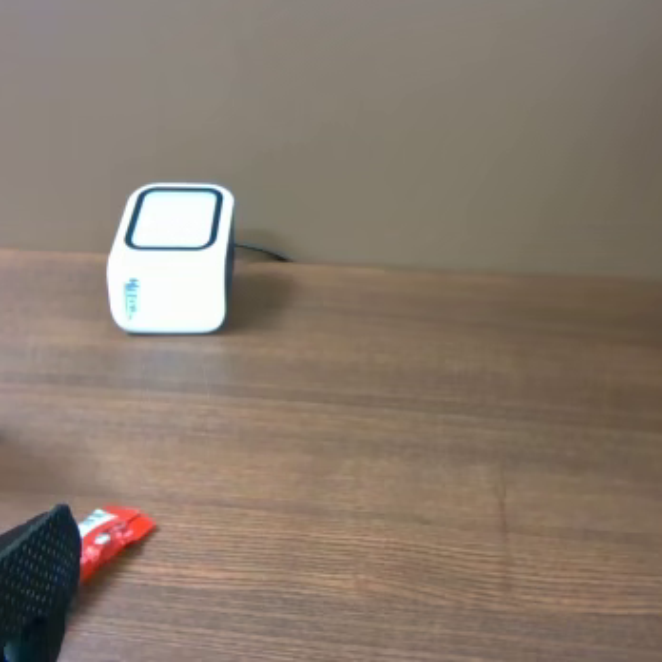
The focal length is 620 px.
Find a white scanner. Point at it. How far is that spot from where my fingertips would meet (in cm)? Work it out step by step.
Where the fingertips would meet: at (376, 544), depth ≈ 9.5 cm
White scanner: at (170, 253), depth ≈ 47.6 cm
Forward = object depth − fingertip depth = 47.6 − 9.5 = 38.1 cm
Right of the fingertips ≈ -16.0 cm
Down from the fingertips ≈ -8.4 cm
Total distance = √(forward² + right² + down²) = √(38.1² + (-16.0)² + (-8.4)²) = 42.2 cm
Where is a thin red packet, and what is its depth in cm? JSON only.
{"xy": [115, 525], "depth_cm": 30.6}
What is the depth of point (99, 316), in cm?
51.3
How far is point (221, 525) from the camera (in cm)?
32.2
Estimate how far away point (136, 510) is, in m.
0.33
